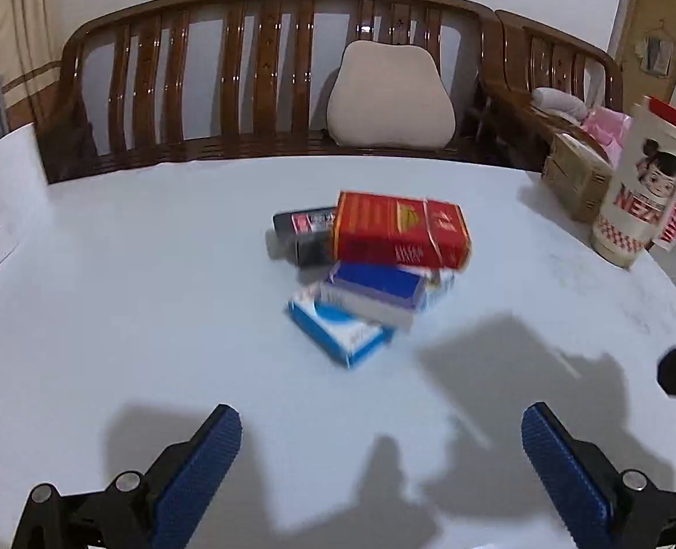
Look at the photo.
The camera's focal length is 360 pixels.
Question: If you measured from the camera, how much farther would the surface at (405, 4) be than the surface at (259, 443)?
Answer: 83 centimeters

Question: Estimate the camera's range to the surface at (441, 140).
Answer: 107 centimeters

Question: Which has more distance from the camera: the surface at (375, 149) or the surface at (434, 483)?
Answer: The surface at (375, 149)

Question: Find the distance between the surface at (617, 104) and the camera.
Answer: 108 centimeters

Question: what's the real distance the surface at (611, 318) to the surface at (441, 140)
Answer: 95 centimeters

Question: Compute the depth of the surface at (611, 318) in camera coordinates.
Answer: 25 centimeters

Question: What distance separates the surface at (434, 483) from the surface at (259, 443)?
Answer: 10 centimeters

